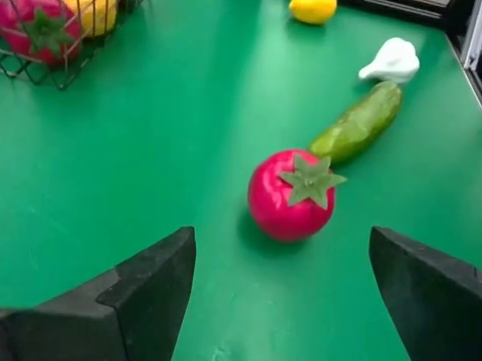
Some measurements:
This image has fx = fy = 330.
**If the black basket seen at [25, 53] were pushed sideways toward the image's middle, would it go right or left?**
right

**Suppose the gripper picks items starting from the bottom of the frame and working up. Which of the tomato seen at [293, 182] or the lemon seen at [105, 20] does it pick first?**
the tomato

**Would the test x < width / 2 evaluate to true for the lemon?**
yes

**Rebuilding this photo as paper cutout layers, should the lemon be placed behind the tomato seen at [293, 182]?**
yes

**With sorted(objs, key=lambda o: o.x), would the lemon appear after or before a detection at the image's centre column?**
before

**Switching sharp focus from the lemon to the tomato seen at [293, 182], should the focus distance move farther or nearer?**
nearer

